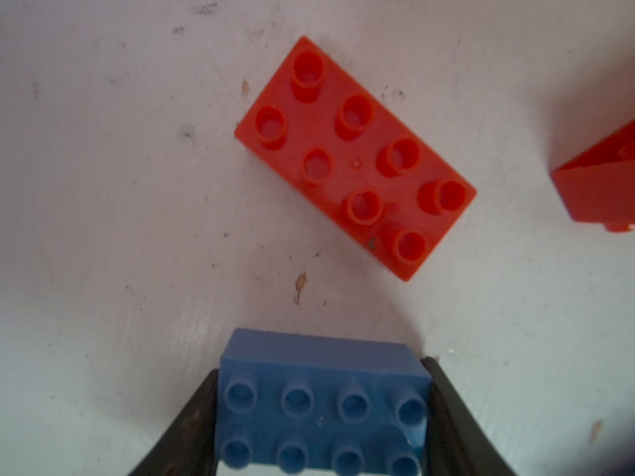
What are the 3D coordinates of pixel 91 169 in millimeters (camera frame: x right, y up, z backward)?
(-79, 23, -86)

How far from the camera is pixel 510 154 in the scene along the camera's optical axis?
9.7cm

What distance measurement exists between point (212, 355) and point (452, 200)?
3.68 inches

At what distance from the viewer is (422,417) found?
0.256 ft

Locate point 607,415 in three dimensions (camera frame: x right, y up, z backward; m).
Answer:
(0.107, -0.061, -0.110)

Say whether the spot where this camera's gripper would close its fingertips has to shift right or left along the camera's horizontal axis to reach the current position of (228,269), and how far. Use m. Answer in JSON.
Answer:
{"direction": "left", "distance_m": 0.023}

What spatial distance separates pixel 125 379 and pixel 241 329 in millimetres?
48

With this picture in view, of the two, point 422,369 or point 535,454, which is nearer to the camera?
point 422,369

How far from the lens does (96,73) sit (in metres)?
0.08

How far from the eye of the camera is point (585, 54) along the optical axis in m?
0.10

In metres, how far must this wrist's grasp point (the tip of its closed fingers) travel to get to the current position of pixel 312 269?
0.04

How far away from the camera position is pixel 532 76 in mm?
95

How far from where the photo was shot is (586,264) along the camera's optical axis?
103mm

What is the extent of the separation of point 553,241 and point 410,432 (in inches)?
3.10

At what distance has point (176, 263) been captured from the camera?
3.61 inches

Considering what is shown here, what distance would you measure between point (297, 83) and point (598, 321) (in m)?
0.13

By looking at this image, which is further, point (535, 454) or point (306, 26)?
point (535, 454)

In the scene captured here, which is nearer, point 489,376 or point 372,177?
point 372,177

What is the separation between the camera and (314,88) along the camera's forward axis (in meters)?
0.07

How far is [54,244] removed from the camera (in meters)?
0.09

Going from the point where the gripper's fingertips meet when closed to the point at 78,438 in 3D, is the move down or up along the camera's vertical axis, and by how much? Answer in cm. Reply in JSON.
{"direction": "down", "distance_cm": 2.2}

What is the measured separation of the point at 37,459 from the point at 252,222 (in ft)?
0.39

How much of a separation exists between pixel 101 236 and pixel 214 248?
4.1 centimetres

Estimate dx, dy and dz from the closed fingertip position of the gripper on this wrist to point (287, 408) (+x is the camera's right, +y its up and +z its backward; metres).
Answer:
(0.001, 0.005, 0.020)

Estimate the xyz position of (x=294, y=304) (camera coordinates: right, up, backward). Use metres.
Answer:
(-0.009, -0.023, -0.097)
